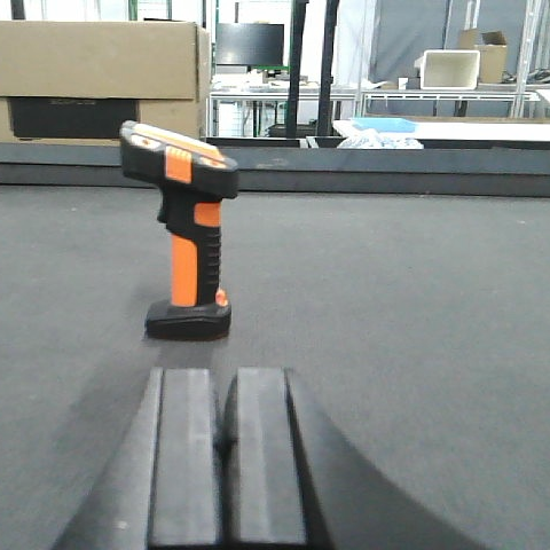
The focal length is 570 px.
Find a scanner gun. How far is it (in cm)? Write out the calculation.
Location: (186, 235)
Edges: (179, 134), (179, 338)
Apparent size = 338 − 134 = 204 px
Physical size ≈ 18.1 cm
Distance from the camera = focal length × physical size ÷ apparent size = 570 × 18.1 ÷ 204 = 50.6 cm
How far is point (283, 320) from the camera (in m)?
0.554
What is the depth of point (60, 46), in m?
1.049
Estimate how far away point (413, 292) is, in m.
0.619
